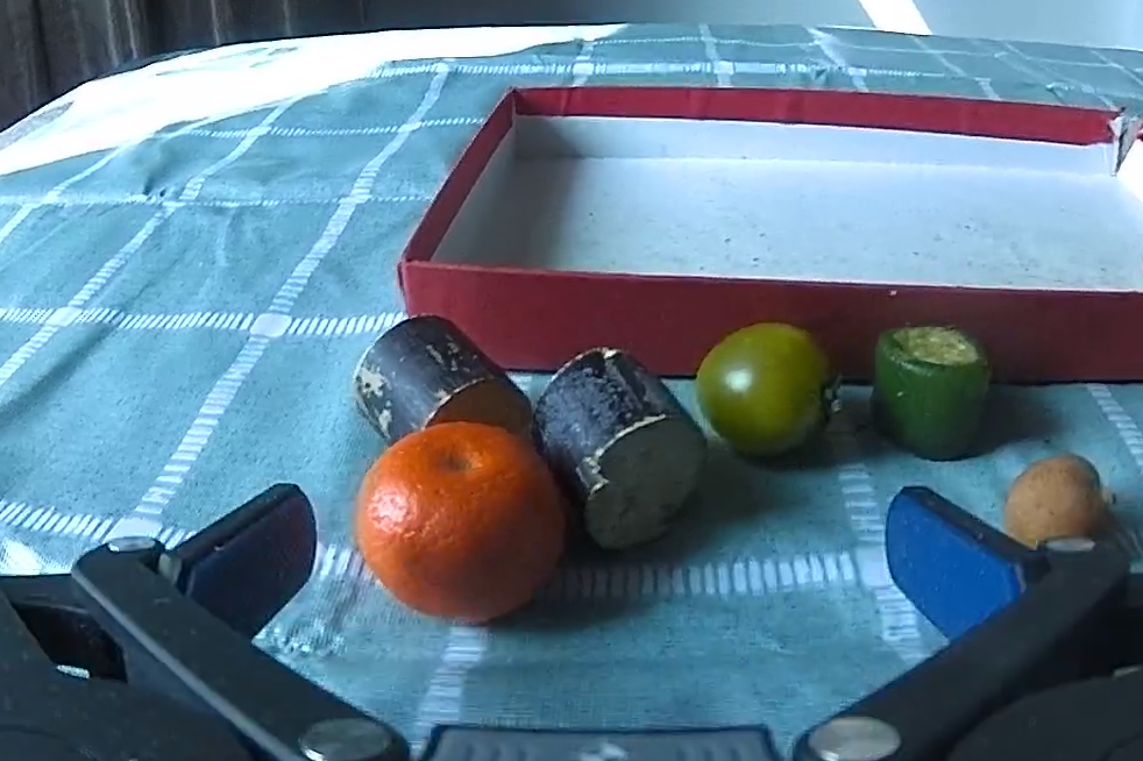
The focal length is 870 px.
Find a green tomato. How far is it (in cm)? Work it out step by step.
Location: (765, 388)
Edges: (763, 322), (763, 457)
Size in the image = 457 − 322 = 135 px
Physical size ≈ 3.4 cm
Distance = focal length × physical size / size in the image = 870 × 3.4 / 135 = 21.9 cm
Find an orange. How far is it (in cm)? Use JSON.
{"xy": [459, 535], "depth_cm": 15.9}
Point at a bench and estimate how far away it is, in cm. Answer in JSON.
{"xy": [43, 290], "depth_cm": 29.9}
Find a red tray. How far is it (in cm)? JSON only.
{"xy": [859, 318], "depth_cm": 22.9}
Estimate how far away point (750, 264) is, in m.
0.310
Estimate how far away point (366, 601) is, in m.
0.175
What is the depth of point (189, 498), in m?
0.201
